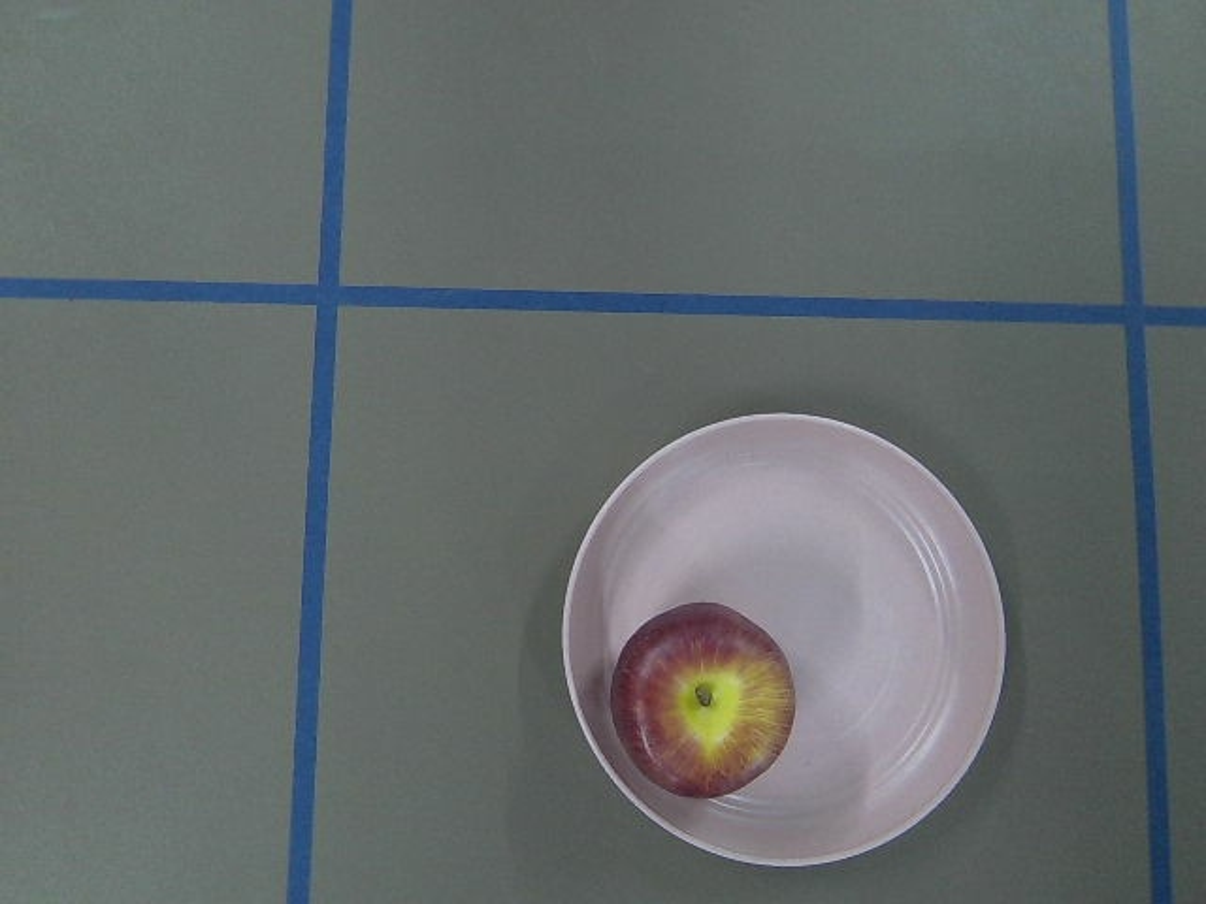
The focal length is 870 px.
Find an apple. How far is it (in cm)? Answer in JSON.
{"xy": [701, 701], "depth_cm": 34.6}
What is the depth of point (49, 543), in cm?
41.3
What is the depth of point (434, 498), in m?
0.421
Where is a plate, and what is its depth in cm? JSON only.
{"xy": [828, 565], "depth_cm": 41.8}
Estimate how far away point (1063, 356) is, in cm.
43.6
